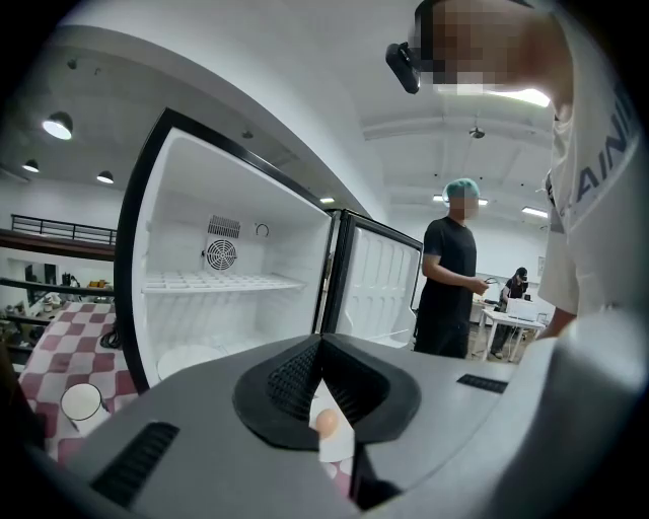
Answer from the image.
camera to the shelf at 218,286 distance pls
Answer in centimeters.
23.3 cm
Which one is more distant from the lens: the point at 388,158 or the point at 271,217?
The point at 388,158
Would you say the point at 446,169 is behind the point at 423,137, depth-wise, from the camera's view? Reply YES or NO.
YES
